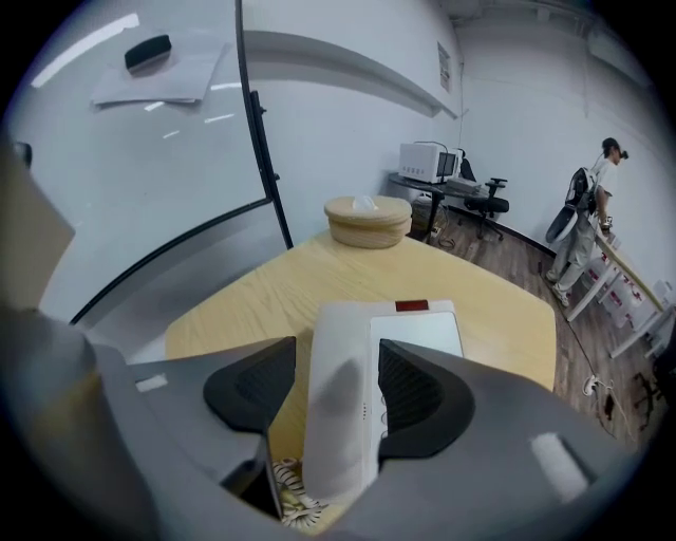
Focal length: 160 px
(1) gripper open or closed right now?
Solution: The gripper is open, with its jaws apart.
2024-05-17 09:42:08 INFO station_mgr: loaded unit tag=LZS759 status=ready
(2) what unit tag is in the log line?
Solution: The unit tag is LZS759.
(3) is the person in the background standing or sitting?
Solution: standing up
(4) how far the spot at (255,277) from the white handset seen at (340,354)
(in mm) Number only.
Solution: 293
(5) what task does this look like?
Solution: picking up a phone handset
